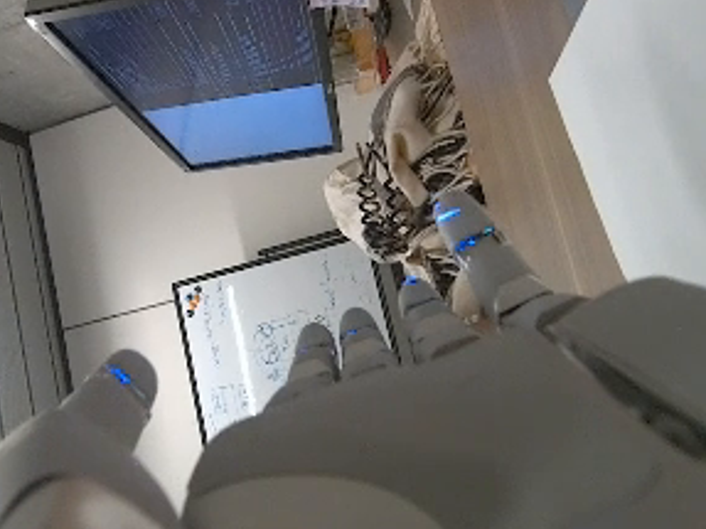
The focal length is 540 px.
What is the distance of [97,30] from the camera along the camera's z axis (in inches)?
25.98

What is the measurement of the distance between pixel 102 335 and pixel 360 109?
144.0 centimetres

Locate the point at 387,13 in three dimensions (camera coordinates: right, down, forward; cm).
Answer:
(6.4, -48.2, 114.1)

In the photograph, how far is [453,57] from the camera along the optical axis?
19.67 inches

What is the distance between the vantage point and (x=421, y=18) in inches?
28.21

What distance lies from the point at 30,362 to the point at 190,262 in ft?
2.468

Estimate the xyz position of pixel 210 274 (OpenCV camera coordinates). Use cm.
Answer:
(-56.2, 3.4, 205.3)

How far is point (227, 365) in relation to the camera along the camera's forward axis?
204.2 centimetres

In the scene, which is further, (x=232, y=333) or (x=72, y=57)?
(x=232, y=333)

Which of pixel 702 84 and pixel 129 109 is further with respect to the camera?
pixel 129 109

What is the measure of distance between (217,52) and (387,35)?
0.565 m

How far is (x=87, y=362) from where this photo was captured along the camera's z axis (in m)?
2.308

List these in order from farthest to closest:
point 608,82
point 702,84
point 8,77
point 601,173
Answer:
point 8,77, point 601,173, point 608,82, point 702,84

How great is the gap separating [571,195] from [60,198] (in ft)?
8.260

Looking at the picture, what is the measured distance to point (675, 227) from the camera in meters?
0.238

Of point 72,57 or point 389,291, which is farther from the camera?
point 389,291

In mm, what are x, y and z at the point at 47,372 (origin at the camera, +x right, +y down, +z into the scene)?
(-1305, 426, 2162)

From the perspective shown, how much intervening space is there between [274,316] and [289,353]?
13.6 cm

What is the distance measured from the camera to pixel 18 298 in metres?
2.059

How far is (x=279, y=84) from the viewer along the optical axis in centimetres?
88.1

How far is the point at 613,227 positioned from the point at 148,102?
0.778 meters

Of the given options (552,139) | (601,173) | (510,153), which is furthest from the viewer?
(510,153)

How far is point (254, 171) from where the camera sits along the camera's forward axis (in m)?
2.307
